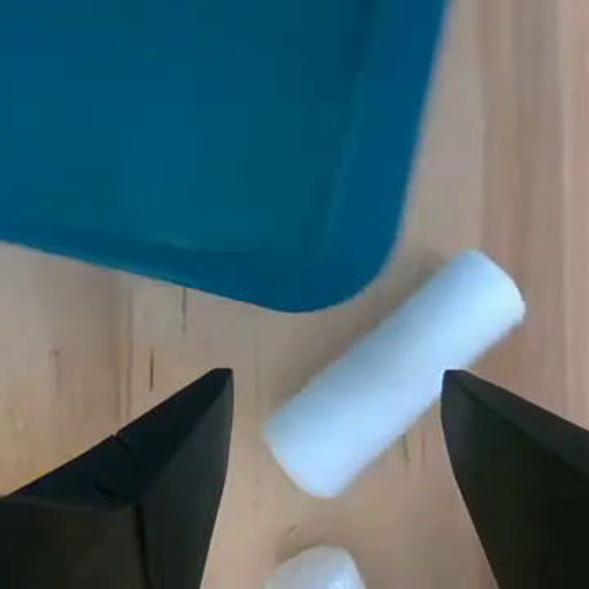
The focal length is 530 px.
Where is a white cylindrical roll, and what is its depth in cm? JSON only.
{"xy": [360, 403], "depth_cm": 14.0}
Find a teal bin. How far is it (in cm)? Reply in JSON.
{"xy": [167, 139], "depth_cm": 15.8}
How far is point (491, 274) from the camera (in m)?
0.140
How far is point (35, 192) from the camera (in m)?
0.157
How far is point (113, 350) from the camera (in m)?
0.159
